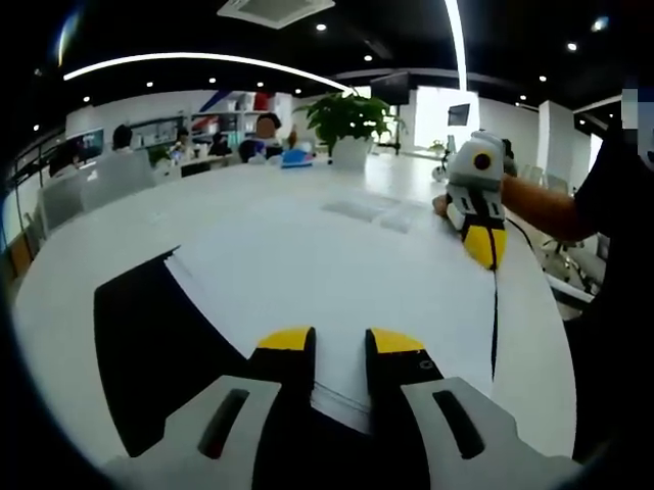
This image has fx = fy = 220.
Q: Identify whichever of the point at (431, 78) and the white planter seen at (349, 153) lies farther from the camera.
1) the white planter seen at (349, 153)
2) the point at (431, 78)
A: 2)
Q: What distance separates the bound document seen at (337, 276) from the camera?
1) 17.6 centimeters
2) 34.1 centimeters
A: 1)
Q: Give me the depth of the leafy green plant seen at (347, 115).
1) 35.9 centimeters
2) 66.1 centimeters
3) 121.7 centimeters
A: 2)
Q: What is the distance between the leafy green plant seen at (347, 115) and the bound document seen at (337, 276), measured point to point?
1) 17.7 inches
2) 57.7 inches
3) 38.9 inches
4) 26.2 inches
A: 4)
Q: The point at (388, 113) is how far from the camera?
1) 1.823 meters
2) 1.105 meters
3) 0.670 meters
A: 3)
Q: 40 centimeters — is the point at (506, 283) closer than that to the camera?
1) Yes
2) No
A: 1)
